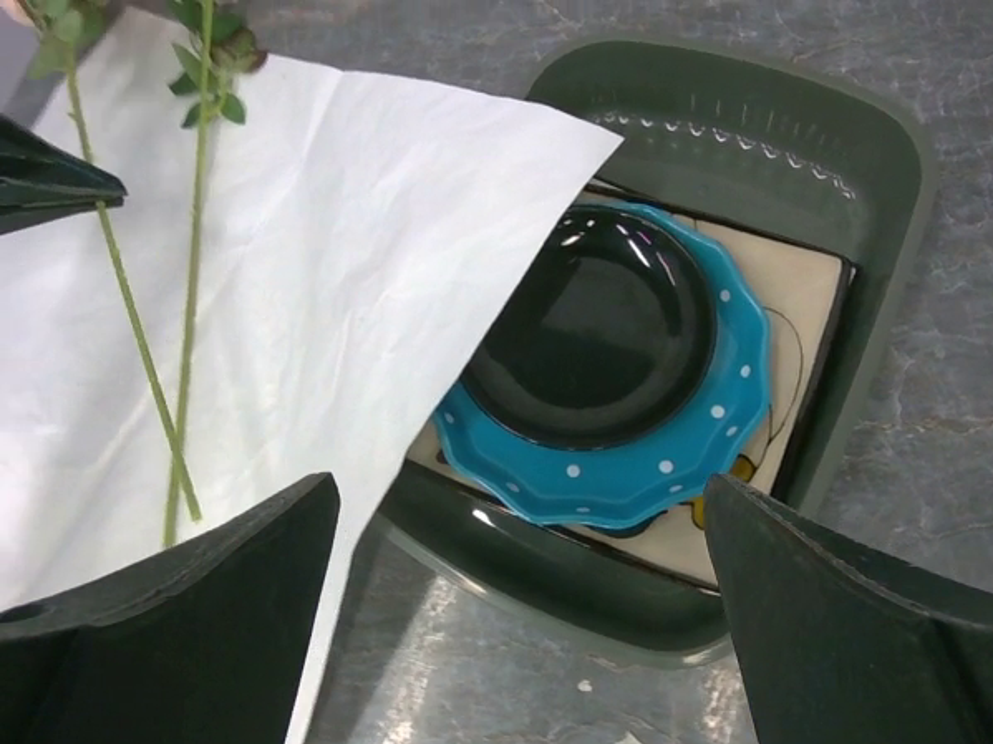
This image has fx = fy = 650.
- Is the white paper at (x=382, y=211) offset to the right relative to the end effector?
a) Yes b) No
- b) No
- Should the gripper translate right or left in the image frame to decrease separation from the dark green tray at (x=771, y=148)?
a) right b) left
- a) right
